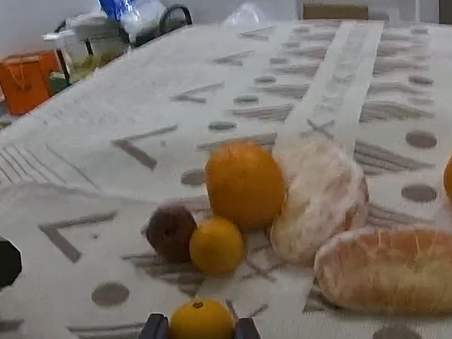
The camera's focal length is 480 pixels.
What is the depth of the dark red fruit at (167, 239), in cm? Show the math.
Real size ≈ 2.6 cm
Opposite edges: (164, 259), (173, 204)
Size in pixels = sqrt((173 - 164)^2 + (259 - 204)^2) = 56 px
Distance from the camera = focal length * real size / size in pixels = 480 * 2.6 / 56 = 22.3 cm
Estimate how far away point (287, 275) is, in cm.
20.1
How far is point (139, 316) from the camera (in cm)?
19.9
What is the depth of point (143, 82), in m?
0.43
